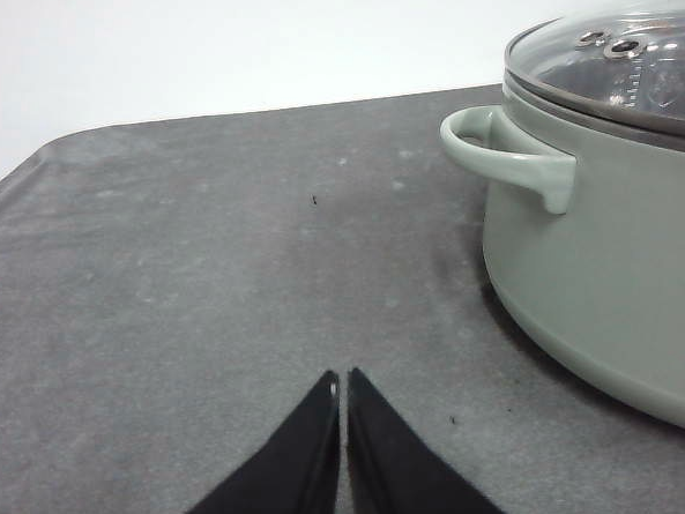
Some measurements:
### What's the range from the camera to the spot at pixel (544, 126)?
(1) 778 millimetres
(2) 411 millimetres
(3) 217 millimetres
(3) 217 millimetres

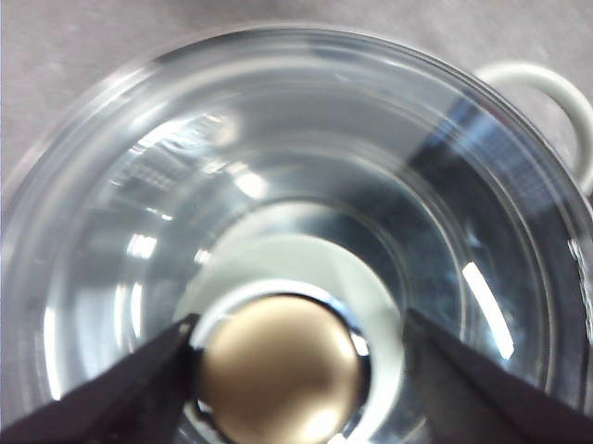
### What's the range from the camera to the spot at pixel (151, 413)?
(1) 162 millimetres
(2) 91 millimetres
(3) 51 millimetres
(2) 91 millimetres

